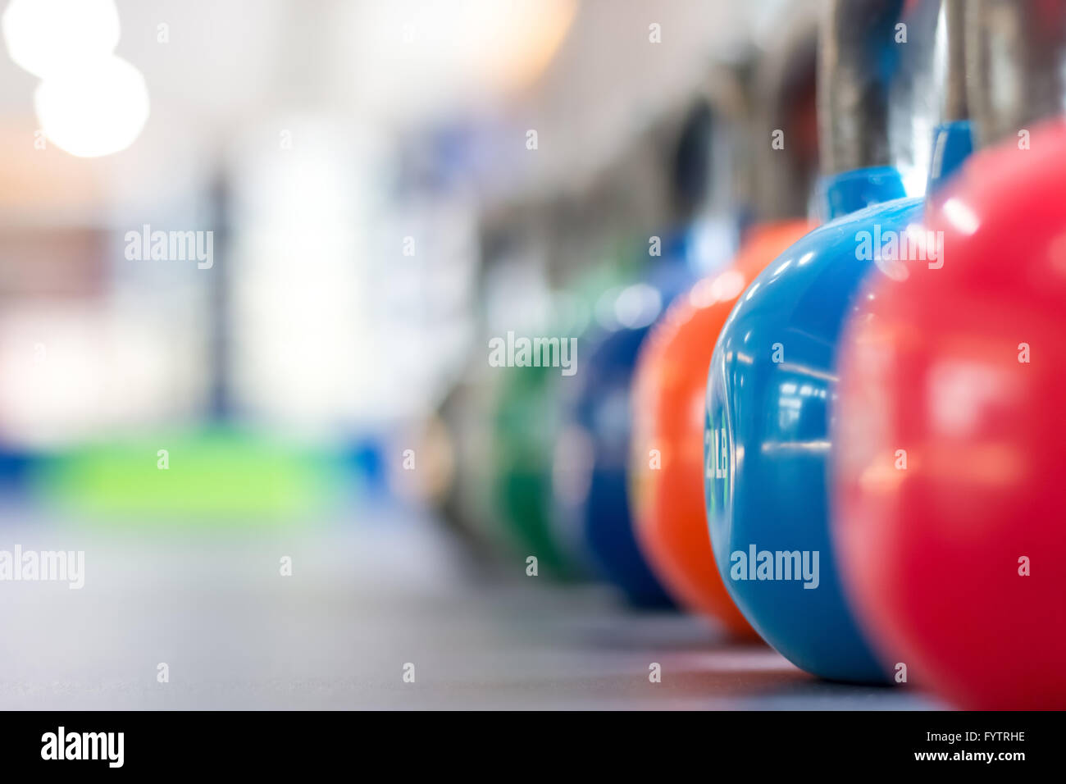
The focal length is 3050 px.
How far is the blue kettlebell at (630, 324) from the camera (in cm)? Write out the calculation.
Edges: (694, 103), (652, 612)
Actual size ≈ 19.0 cm
Size in the image = sqrt((694 - 652)^2 + (612 - 103)^2) = 511 px
Distance = focal length * actual size / size in the image = 3050 * 19.0 / 511 = 113.4 cm
